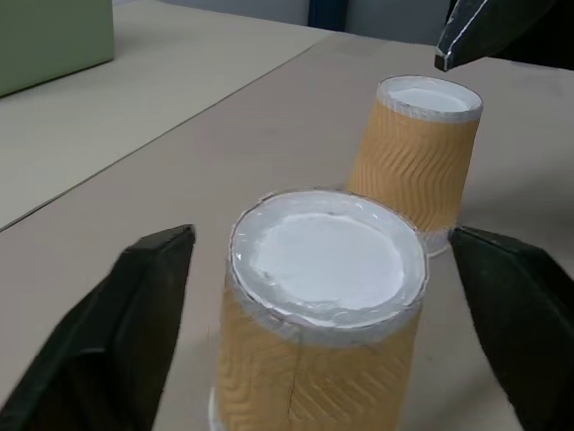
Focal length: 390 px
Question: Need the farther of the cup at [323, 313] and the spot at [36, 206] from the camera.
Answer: The spot at [36, 206]

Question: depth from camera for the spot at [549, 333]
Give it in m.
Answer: Roughly 0.066 meters

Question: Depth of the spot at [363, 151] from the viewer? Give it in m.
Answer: Roughly 0.213 meters

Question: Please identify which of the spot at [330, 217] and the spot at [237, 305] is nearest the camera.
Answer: The spot at [237, 305]

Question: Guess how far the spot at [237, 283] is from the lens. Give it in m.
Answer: Roughly 0.098 meters

